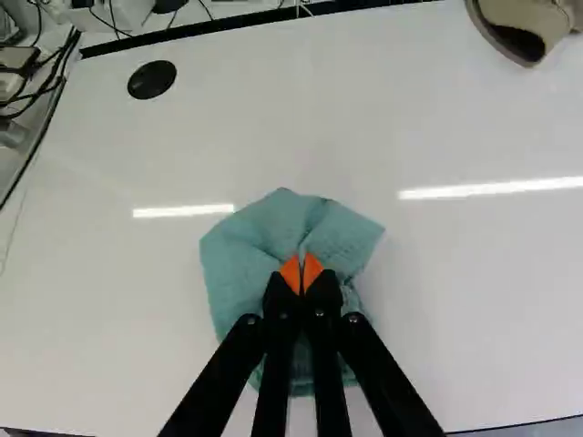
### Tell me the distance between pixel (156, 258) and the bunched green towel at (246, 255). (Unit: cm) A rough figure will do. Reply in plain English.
Straight-line distance, pixel (156, 258) to the bunched green towel at (246, 255): 16 cm.

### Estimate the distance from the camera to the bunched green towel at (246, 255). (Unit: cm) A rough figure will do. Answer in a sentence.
The z-distance from the camera to the bunched green towel at (246, 255) is 17 cm.

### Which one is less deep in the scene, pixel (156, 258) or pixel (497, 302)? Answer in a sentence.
From the camera's viewpoint, the closer of pixel (156, 258) and pixel (497, 302) is pixel (497, 302).

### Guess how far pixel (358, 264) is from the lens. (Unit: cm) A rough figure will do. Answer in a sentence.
Relative to the camera, pixel (358, 264) sits at a depth of 17 cm.

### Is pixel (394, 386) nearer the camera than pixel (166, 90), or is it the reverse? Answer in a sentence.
Between pixel (394, 386) and pixel (166, 90), the one that comes first in depth is pixel (394, 386).

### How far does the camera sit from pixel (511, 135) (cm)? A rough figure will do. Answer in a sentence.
Relative to the camera, pixel (511, 135) sits at a depth of 26 cm.

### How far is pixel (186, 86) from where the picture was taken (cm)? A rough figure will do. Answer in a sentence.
The camera's distance to pixel (186, 86) comes out to 34 cm.

